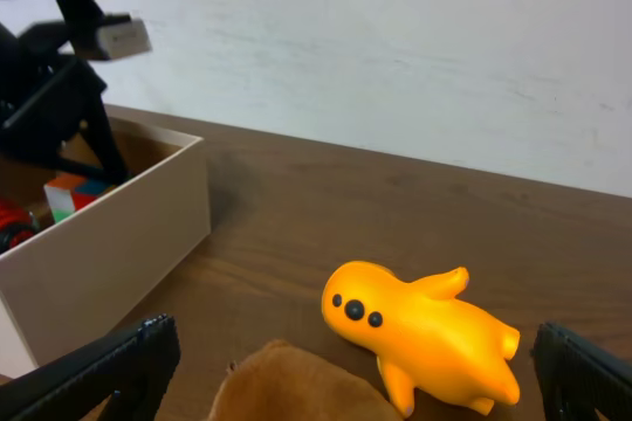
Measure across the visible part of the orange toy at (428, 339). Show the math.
Real size ≈ 11.5 cm
Edge pixels: (348, 339), (519, 339)
Size in pixels = 519 - 348 = 171 px
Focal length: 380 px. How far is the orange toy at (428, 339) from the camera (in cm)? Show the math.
Depth = focal length * real size / size in pixels = 380 * 11.5 / 171 = 25.6 cm
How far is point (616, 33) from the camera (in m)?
0.488
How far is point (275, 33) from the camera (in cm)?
54.6
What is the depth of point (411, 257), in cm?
40.0
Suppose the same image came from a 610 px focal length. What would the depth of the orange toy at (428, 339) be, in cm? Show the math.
Depth = focal length * real size / size in pixels = 610 * 11.5 / 171 = 41.0 cm
